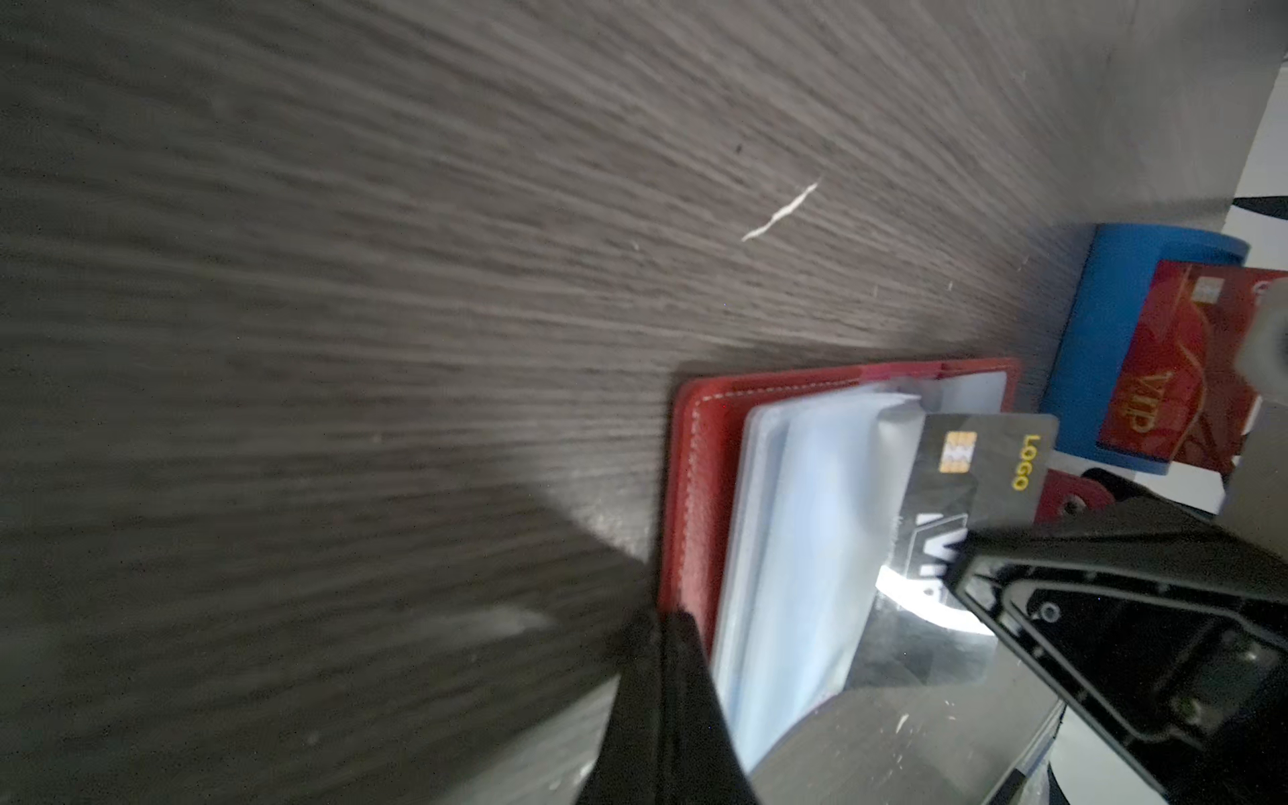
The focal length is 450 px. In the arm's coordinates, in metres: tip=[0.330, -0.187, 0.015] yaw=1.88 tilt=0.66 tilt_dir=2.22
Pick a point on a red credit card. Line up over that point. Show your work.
Red credit card: at (1178, 363)
Where the gripper would land: (648, 645)
Offset right in the image ≈ 0.262 m
Offset up in the image ≈ 0.033 m
Image right, in the arm's axes = (cos(yaw), sin(yaw)) = (cos(1.88), sin(1.88)) = (-0.304, 0.953)
Image up, in the arm's axes = (-sin(yaw), cos(yaw)) = (-0.953, -0.304)
Move = offset right * image right + offset up * image up = 0.262 * (-0.304, 0.953) + 0.033 * (-0.953, -0.304) = (-0.111, 0.240) m
New position = tip + move = (0.330, -0.187) + (-0.111, 0.240) = (0.219, 0.053) m
Distance to move = sqrt((-0.111)^2 + 0.240^2) = 0.264 m
Lined up already (within 0.02 m)? 0.264 >= 0.02, so no
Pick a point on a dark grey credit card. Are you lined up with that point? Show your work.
Dark grey credit card: at (977, 473)
Where the gripper would land: (648, 645)
Offset right in the image ≈ 0.093 m
Offset up in the image ≈ 0.022 m
Image right, in the arm's axes = (cos(yaw), sin(yaw)) = (cos(1.88), sin(1.88)) = (-0.304, 0.953)
Image up, in the arm's axes = (-sin(yaw), cos(yaw)) = (-0.953, -0.304)
Move = offset right * image right + offset up * image up = 0.093 * (-0.304, 0.953) + 0.022 * (-0.953, -0.304) = (-0.049, 0.082) m
New position = tip + move = (0.330, -0.187) + (-0.049, 0.082) = (0.281, -0.105) m
Distance to move = sqrt((-0.049)^2 + 0.082^2) = 0.096 m
Lined up (within 0.02 m)? 0.096 >= 0.02, so no
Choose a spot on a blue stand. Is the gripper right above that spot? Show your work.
Blue stand: at (1094, 349)
Where the gripper would land: (648, 645)
Offset right in the image ≈ 0.246 m
Offset up in the image ≈ 0.037 m
Image right, in the arm's axes = (cos(yaw), sin(yaw)) = (cos(1.88), sin(1.88)) = (-0.304, 0.953)
Image up, in the arm's axes = (-sin(yaw), cos(yaw)) = (-0.953, -0.304)
Move = offset right * image right + offset up * image up = 0.246 * (-0.304, 0.953) + 0.037 * (-0.953, -0.304) = (-0.110, 0.223) m
New position = tip + move = (0.330, -0.187) + (-0.110, 0.223) = (0.220, 0.036) m
Distance to move = sqrt((-0.110)^2 + 0.223^2) = 0.249 m
Lined up (within 0.02 m)? 0.249 >= 0.02, so no
